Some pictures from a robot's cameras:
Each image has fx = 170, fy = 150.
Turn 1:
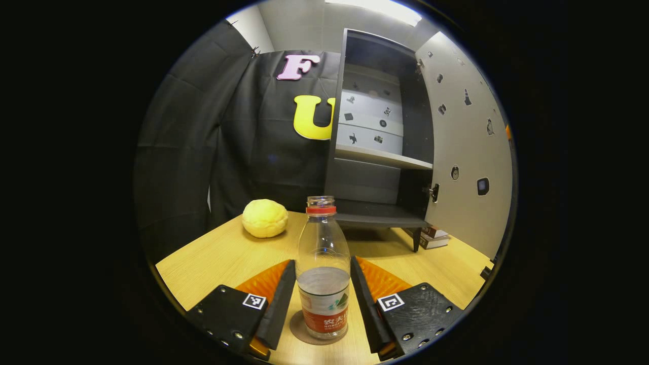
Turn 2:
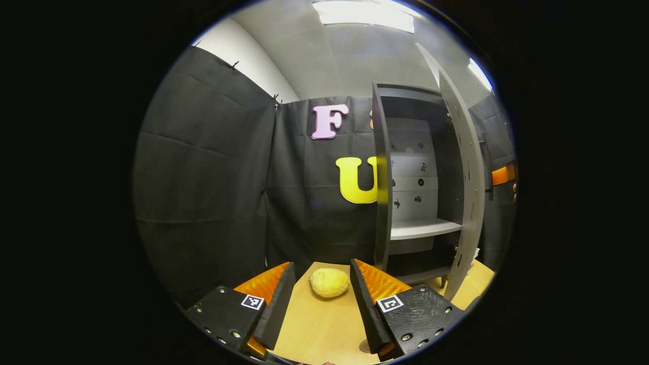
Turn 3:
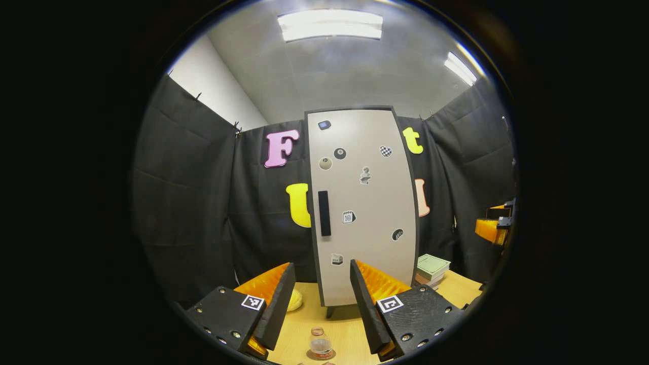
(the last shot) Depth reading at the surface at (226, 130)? 48 inches.
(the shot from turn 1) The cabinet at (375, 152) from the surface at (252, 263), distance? 18 inches.
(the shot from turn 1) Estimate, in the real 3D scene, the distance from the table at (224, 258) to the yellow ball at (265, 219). 7 inches.
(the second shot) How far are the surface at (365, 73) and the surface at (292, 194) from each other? 98 inches.
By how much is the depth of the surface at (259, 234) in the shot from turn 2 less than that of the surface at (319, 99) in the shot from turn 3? 59 inches.
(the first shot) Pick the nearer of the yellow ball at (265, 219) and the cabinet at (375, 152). The cabinet.
